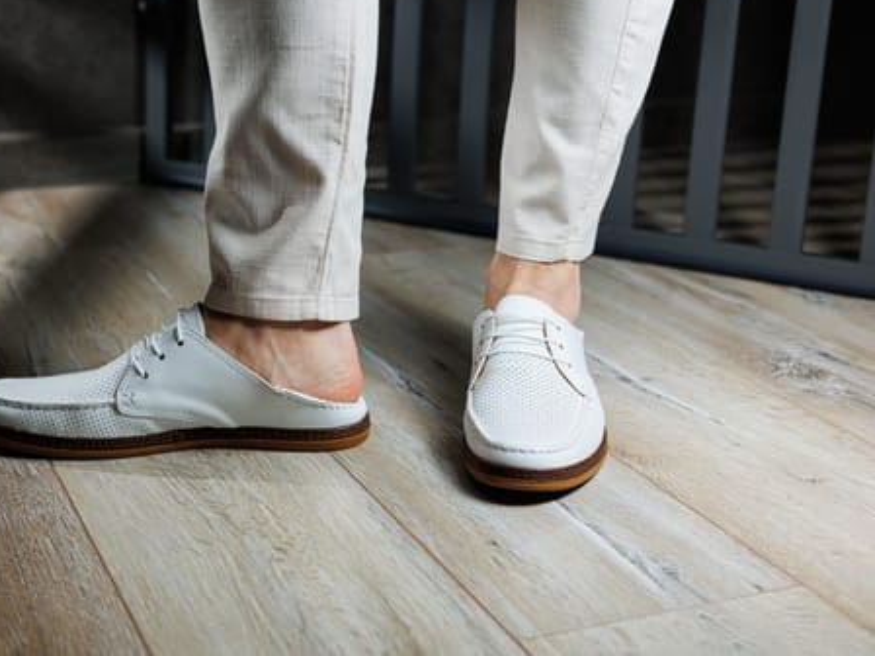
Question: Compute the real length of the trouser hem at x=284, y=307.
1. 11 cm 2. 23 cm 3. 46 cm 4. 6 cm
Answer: 1. 11 cm

